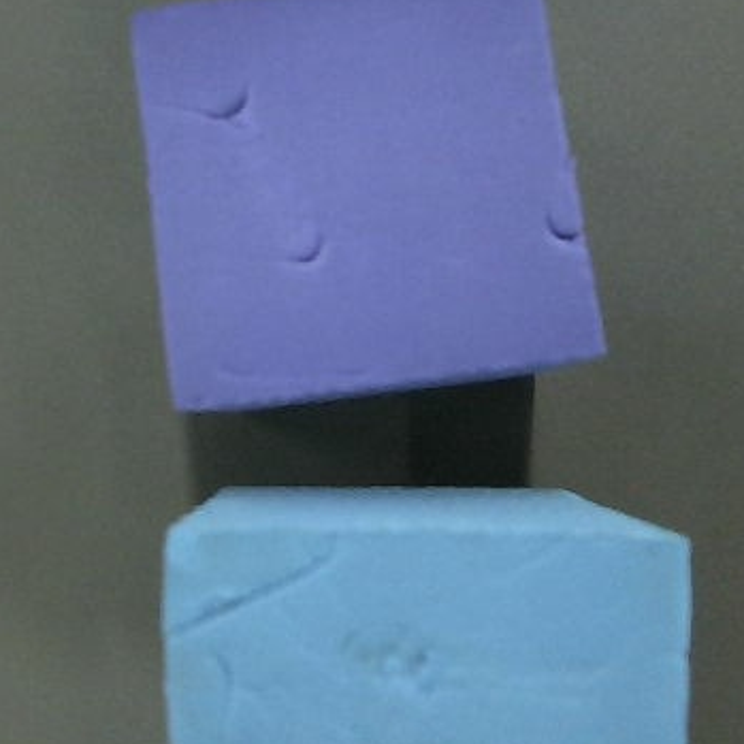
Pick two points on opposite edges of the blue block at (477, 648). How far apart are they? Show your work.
Physical size ≈ 6.4 cm
Edges: (165, 648), (689, 648)
Apparent size = 689 - 165 = 524 px
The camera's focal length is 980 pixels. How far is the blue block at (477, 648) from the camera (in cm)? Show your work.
Depth = focal length · physical size / apparent size = 980 · 6.4 / 524 = 12.0 cm
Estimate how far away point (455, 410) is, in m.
0.196
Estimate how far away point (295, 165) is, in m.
0.143
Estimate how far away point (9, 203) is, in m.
0.206
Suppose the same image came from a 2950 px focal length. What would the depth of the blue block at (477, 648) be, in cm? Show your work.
Depth = focal length · physical size / apparent size = 2950 · 6.4 / 524 = 36.0 cm
